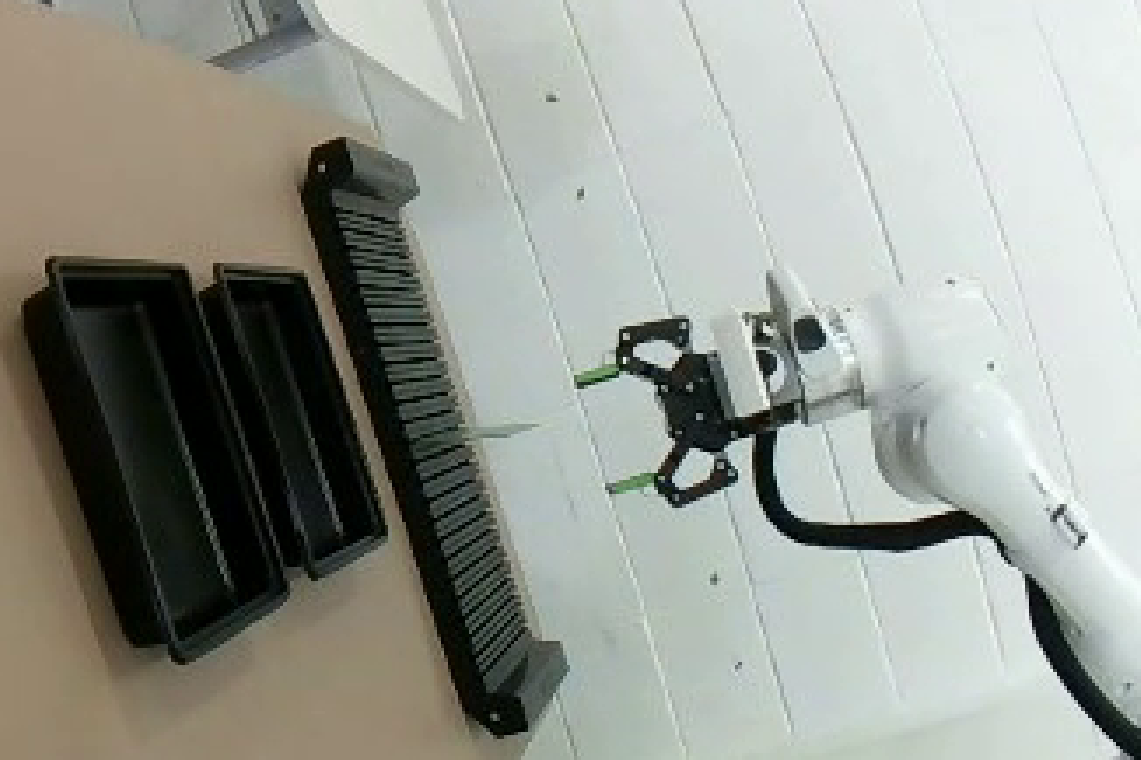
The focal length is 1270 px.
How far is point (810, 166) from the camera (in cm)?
195.7
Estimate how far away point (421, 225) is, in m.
2.16
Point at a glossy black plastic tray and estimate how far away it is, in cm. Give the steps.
Position in the image: (201, 558)
Endpoints: (94, 259), (216, 646)
Apparent size = √((216 − 94)² + (646 − 259)²) = 406 px
Real size ≈ 19.1 cm
Depth = focal length × real size / apparent size = 1270 × 19.1 / 406 = 59.7 cm
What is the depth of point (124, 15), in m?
2.32
